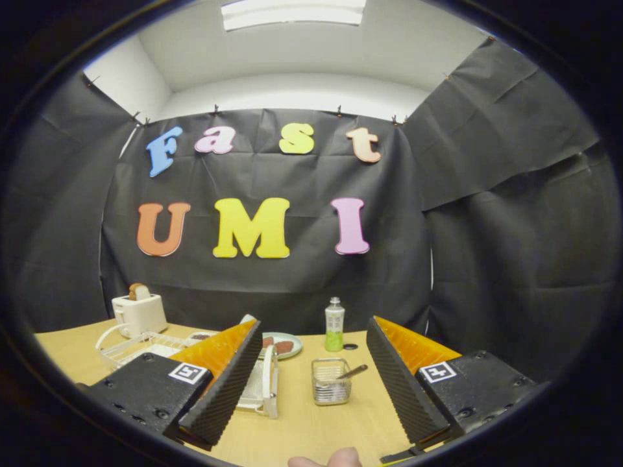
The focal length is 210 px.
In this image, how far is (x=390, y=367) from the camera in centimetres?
8.2

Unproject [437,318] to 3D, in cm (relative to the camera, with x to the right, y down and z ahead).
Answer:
(59.4, 46.1, 77.9)

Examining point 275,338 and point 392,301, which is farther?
point 392,301

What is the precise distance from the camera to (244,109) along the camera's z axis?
1.075m

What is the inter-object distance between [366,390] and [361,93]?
1922 millimetres

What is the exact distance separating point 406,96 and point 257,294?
186.4 centimetres

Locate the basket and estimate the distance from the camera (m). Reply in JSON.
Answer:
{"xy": [329, 383], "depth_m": 0.282}

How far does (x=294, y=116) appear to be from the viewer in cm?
112.2

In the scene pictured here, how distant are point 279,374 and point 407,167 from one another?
1236 millimetres

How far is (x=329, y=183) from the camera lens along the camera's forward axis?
102.7 cm

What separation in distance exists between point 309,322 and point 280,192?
0.692m

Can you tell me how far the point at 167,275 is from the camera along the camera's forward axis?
78.2 centimetres

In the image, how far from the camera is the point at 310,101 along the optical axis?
1.198m

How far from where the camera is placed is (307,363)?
0.470m

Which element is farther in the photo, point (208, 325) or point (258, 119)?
point (258, 119)

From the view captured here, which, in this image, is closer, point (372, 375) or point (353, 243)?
point (372, 375)

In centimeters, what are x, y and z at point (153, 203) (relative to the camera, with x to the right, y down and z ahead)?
(-81.0, -18.3, 83.1)

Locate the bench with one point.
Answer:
(310, 429)

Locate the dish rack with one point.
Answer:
(154, 347)

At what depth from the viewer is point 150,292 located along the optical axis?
0.739 metres
